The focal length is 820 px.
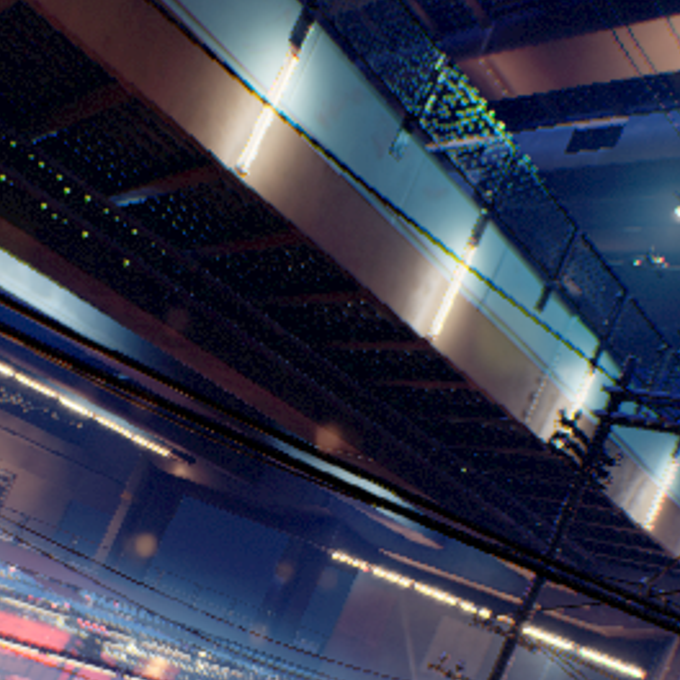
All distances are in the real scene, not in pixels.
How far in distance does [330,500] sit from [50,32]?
26780mm

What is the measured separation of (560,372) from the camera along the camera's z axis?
60.1 feet

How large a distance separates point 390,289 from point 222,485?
27755mm

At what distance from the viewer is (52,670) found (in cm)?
3238

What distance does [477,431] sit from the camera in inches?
789

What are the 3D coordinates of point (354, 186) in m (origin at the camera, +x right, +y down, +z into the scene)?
(0.11, -2.25, 13.81)

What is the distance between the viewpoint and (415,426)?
2016 centimetres

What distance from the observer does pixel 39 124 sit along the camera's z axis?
503 inches

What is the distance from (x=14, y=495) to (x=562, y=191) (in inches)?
1469

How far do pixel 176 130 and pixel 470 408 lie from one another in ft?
31.9

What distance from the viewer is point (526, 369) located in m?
17.5

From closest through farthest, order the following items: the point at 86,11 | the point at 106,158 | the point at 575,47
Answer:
the point at 86,11 → the point at 106,158 → the point at 575,47

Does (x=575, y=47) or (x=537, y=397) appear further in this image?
(x=575, y=47)

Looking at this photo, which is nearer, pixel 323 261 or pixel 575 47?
pixel 323 261

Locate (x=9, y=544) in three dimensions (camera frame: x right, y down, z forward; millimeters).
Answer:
(-13345, 8210, 30819)

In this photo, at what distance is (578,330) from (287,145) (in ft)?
28.2

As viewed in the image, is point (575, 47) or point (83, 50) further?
point (575, 47)

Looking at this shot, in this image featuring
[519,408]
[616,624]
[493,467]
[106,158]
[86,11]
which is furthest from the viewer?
[616,624]

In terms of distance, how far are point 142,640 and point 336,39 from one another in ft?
80.3

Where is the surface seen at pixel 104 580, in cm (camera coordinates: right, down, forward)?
(-1037, 1059, 3393)

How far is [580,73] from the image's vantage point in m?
30.0

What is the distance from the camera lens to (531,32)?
30132mm

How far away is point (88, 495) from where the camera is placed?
183ft
